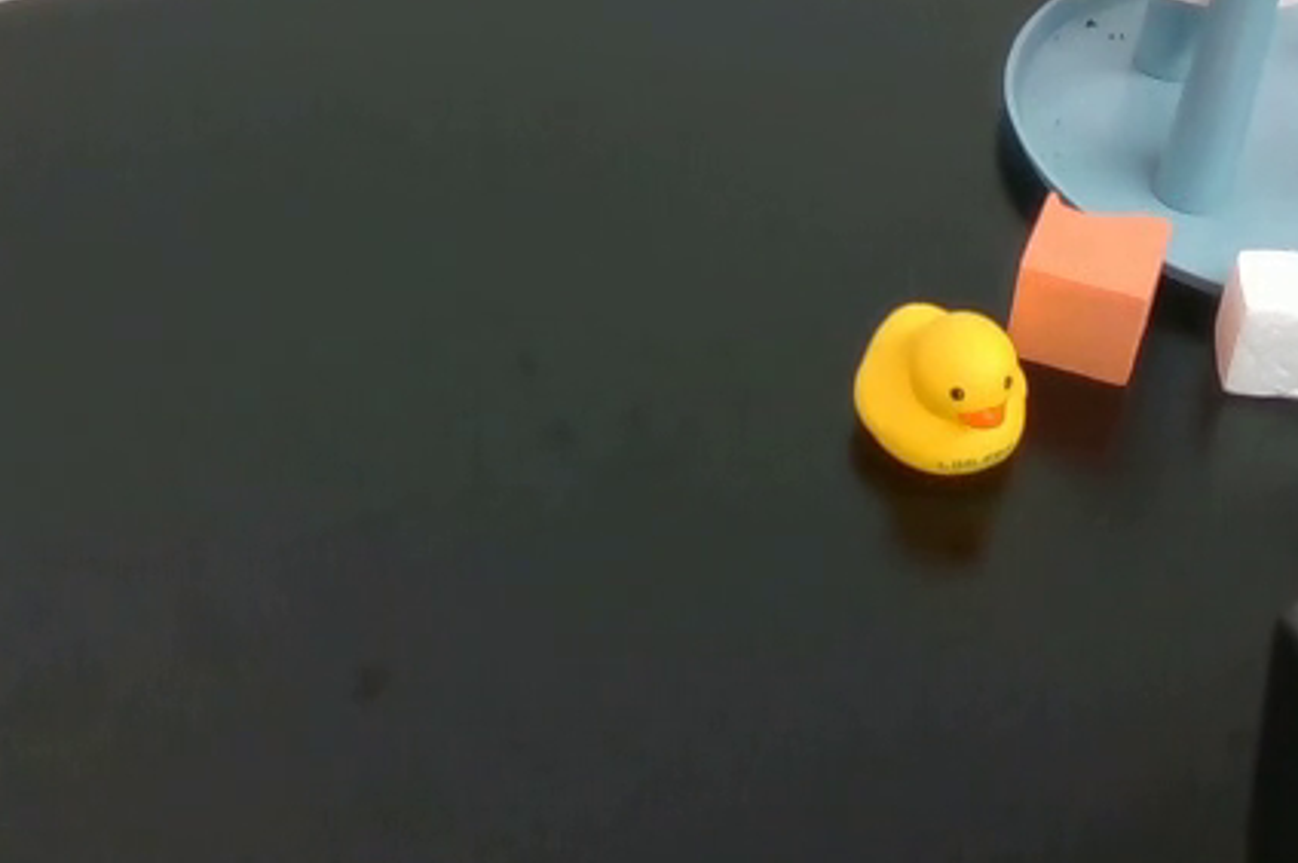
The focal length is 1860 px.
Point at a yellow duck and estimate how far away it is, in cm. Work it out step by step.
Position in the image: (941, 393)
Opposite edges: (859, 374), (1025, 407)
Apparent size = √((1025 − 859)² + (407 − 374)²) = 169 px
True size ≈ 4.5 cm
Distance from the camera = focal length × true size ÷ apparent size = 1860 × 4.5 ÷ 169 = 49.5 cm
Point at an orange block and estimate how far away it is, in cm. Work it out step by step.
Position in the image: (1091, 270)
Opposite edges: (1066, 368), (1104, 217)
Apparent size = √((1104 − 1066)² + (368 − 217)²) = 156 px
True size ≈ 4.4 cm
Distance from the camera = focal length × true size ÷ apparent size = 1860 × 4.4 ÷ 156 = 52.5 cm
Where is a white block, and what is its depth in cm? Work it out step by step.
Position in the image: (1296, 304)
Opposite edges: (1289, 395), (1297, 251)
Apparent size = √((1297 − 1289)² + (395 − 251)²) = 144 px
True size ≈ 4.0 cm
Distance from the camera = focal length × true size ÷ apparent size = 1860 × 4.0 ÷ 144 = 51.7 cm
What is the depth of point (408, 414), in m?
0.505
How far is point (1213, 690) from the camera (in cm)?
44.9
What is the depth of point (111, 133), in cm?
59.4
